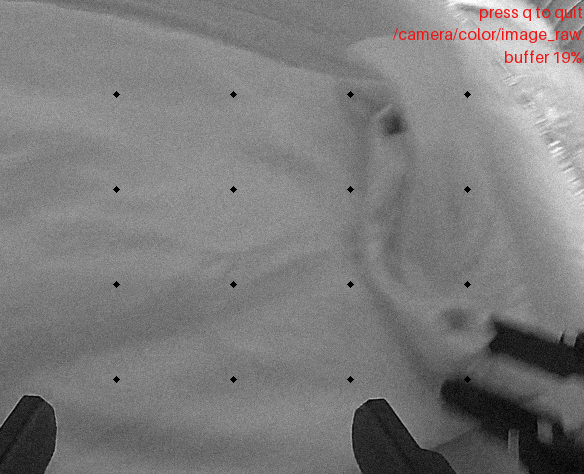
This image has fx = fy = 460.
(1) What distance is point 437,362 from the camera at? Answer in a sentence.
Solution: In camera coordinates, point 437,362 has a depth of 21.9 cm.
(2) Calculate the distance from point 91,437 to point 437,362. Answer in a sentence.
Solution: The actual distance between point 91,437 and point 437,362 is close to 16.5 cm.
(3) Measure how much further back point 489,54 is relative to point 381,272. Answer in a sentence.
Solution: Compared with point 381,272, point 489,54 is farther from the lens by 44.5 cm.
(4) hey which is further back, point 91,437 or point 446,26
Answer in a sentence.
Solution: Between point 91,437 and point 446,26, the more distant from the lens is point 446,26.
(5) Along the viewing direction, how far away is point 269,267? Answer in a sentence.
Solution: Point 269,267 appears at a camera distance of 20.1 cm.
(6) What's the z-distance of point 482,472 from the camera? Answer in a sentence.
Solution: In this image, the depth of point 482,472 is roughly 21.8 cm.
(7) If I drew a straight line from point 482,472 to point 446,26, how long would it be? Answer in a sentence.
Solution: Going straight from point 482,472 to point 446,26 covers 59.8 cm.
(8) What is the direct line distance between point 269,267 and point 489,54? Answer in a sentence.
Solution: Between point 269,267 and point 489,54, the distance is 66.4 cm.
